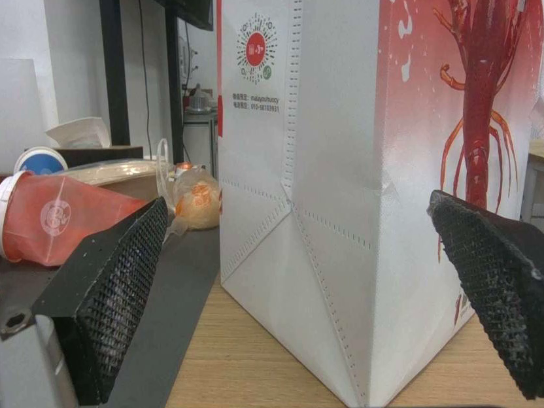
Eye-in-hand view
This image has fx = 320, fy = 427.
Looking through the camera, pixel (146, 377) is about 0.231 m away.
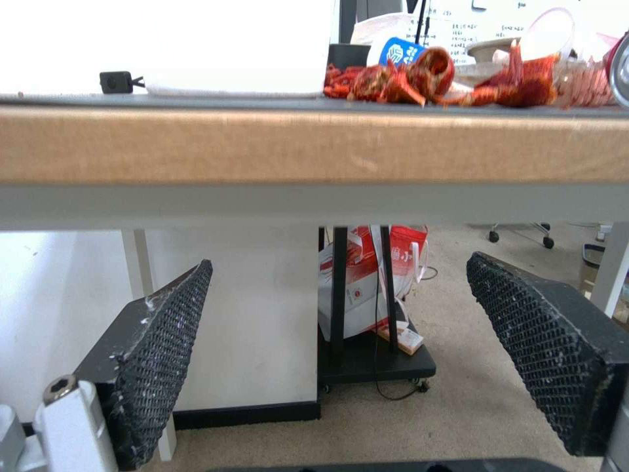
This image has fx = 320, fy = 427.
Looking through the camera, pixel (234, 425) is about 1.003 m away.
